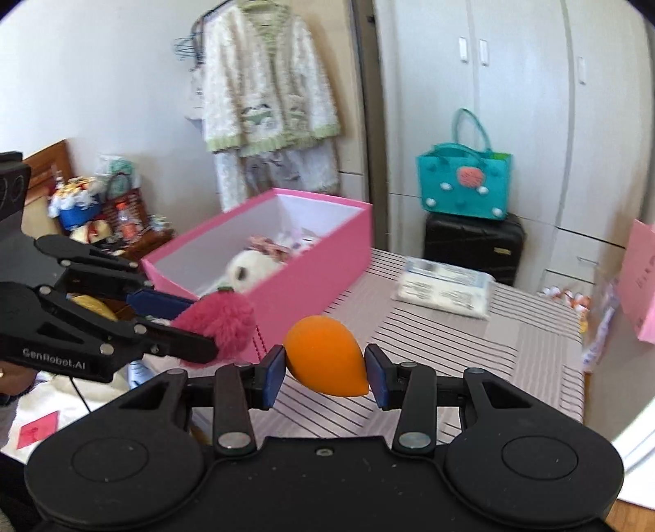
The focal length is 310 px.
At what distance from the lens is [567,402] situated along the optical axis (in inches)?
9.40

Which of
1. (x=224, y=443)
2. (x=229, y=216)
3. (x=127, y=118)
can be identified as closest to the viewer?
(x=224, y=443)

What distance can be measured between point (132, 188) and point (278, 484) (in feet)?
4.788

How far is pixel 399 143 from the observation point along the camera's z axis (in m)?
1.029

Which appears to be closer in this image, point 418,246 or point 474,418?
point 474,418

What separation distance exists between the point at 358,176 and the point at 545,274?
35.45 inches

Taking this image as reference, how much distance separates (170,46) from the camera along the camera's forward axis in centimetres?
102.1

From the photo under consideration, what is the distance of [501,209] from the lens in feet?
2.626

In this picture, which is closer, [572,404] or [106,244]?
[572,404]

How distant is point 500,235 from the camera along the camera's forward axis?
2.653 feet

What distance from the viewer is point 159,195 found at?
4.402 ft

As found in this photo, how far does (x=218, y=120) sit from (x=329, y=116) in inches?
17.54

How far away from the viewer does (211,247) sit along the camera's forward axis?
0.452 metres

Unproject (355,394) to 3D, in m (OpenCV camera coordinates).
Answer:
(0.016, 0.057, 0.150)

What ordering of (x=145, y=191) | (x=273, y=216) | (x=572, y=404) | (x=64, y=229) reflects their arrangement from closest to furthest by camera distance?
(x=572, y=404) < (x=273, y=216) < (x=64, y=229) < (x=145, y=191)

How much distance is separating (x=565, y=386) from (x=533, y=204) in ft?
2.794

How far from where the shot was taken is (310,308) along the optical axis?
1.246 feet

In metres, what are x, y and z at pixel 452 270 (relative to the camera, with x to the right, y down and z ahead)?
(0.189, -0.020, 0.423)

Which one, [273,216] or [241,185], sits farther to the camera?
[241,185]

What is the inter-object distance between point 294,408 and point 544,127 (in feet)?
3.451

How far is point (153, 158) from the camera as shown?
1247 mm

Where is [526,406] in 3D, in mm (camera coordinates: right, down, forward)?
(59, 35, 69)

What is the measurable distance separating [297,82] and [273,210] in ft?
2.644
